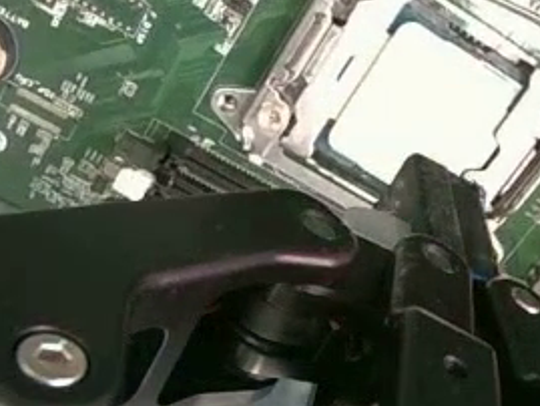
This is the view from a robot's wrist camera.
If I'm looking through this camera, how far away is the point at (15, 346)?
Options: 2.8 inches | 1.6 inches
2.8 inches
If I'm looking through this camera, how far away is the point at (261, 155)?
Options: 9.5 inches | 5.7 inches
9.5 inches
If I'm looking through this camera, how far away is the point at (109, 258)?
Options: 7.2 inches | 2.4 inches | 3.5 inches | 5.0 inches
3.5 inches
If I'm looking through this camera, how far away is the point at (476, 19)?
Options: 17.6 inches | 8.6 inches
8.6 inches
